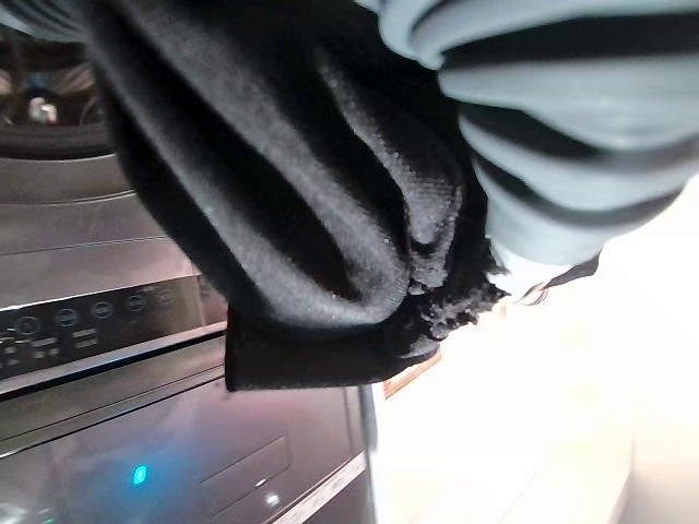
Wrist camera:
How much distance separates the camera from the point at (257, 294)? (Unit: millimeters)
approx. 120 millimeters

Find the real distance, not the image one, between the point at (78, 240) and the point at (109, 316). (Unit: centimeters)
approx. 7.3 centimeters

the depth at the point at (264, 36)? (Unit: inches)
approx. 3.1 inches

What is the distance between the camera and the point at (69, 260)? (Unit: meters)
approx. 0.306 meters

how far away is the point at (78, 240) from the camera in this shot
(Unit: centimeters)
approx. 31.0 centimeters

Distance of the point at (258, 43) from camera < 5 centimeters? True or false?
false

